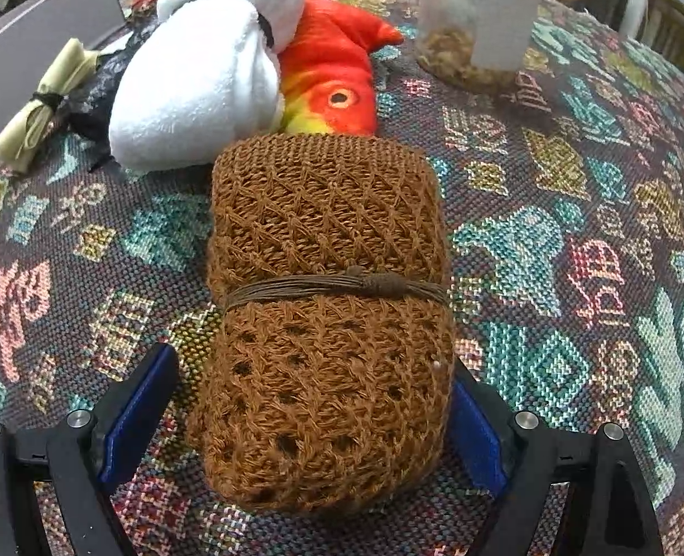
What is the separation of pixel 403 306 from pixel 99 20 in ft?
1.529

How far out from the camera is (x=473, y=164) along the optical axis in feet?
0.552

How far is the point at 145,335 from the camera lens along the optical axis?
12.6 centimetres

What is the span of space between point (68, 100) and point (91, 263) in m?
0.158

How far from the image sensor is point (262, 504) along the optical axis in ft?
0.191

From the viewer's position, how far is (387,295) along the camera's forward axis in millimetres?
84

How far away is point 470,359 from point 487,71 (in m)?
0.184

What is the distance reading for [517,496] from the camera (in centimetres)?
5.2

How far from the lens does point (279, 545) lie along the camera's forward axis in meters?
0.092

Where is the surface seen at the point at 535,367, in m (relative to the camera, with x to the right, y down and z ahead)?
(0.080, 0.037, 0.122)

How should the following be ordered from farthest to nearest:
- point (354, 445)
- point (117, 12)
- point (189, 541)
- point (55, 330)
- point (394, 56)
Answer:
point (117, 12), point (394, 56), point (55, 330), point (189, 541), point (354, 445)

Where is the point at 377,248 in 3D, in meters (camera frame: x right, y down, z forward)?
(0.009, -0.007, 0.085)

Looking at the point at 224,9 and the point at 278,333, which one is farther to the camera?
the point at 224,9

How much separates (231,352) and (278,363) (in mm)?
12

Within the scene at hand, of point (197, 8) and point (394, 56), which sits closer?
point (197, 8)

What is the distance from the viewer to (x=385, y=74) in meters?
0.206

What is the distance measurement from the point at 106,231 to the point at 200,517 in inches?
5.66

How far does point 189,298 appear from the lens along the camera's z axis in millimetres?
134

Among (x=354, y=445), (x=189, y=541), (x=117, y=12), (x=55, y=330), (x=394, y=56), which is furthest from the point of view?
(x=117, y=12)

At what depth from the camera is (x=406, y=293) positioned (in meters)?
0.086

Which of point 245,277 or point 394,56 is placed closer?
point 245,277

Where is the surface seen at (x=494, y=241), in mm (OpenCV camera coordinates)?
(71, -15, 147)

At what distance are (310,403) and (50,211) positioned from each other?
0.203 meters
